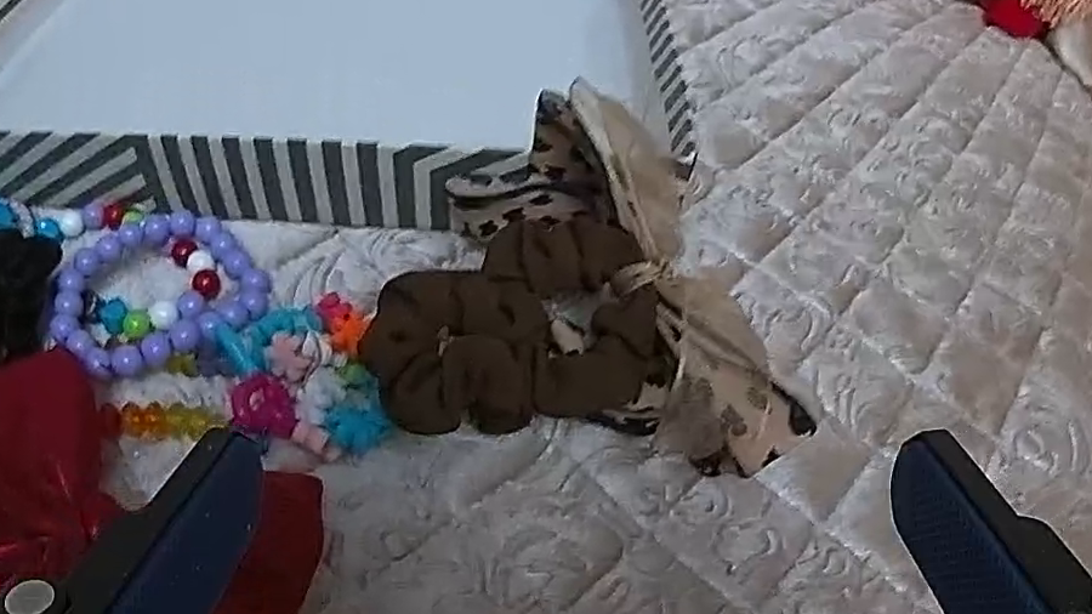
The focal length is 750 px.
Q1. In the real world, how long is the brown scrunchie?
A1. approximately 78 millimeters

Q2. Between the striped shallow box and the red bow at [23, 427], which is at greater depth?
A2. the striped shallow box

